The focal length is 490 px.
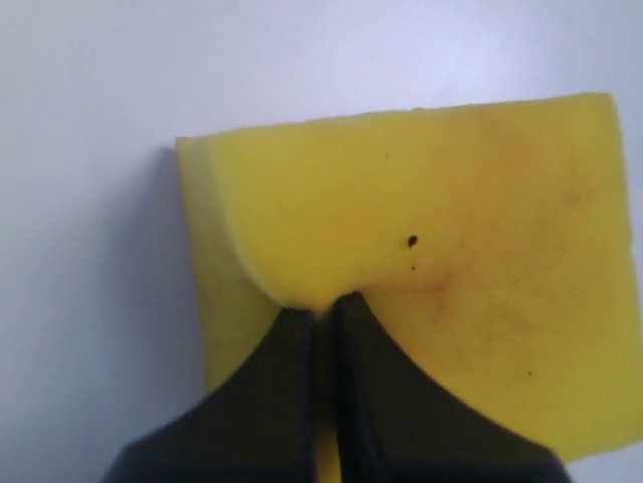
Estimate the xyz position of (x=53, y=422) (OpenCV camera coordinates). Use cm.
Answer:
(-7.6, 5.8, 14.3)

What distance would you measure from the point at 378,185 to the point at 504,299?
4.5 cm

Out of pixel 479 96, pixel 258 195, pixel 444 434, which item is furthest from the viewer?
pixel 479 96

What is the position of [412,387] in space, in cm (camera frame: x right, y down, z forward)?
(1.4, 2.6, 7.6)

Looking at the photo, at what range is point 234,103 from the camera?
159 mm

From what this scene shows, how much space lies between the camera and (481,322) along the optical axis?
0.128 meters

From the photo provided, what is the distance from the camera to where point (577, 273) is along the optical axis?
134 millimetres

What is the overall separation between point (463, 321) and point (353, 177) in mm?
47

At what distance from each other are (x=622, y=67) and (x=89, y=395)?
0.767 feet

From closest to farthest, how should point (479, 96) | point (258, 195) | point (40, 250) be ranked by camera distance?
1. point (258, 195)
2. point (40, 250)
3. point (479, 96)

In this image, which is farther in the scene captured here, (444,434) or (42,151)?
(42,151)

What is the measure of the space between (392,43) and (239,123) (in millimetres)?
63

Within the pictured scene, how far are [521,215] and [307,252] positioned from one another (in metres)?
0.058

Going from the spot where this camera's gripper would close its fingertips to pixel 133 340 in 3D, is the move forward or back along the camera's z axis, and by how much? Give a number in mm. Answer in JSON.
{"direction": "forward", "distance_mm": 29}

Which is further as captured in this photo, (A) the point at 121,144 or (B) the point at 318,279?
(A) the point at 121,144

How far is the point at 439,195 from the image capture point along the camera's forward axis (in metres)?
0.125

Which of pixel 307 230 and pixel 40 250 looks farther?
pixel 40 250

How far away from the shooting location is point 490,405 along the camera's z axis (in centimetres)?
12.8

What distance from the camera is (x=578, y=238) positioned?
0.135 metres

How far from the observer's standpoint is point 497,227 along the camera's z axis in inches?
5.08

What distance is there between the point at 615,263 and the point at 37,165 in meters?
0.164

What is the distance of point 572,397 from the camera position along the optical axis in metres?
0.133

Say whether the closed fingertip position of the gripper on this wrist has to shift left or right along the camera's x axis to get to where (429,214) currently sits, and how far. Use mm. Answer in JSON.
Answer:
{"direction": "right", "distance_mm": 26}

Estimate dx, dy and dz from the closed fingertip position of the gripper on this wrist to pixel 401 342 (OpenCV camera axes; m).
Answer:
(0.019, -0.001, 0.003)

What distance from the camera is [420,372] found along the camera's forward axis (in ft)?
0.268

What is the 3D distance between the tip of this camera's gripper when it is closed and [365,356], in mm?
35

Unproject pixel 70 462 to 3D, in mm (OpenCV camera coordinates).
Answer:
(-72, 70, 144)
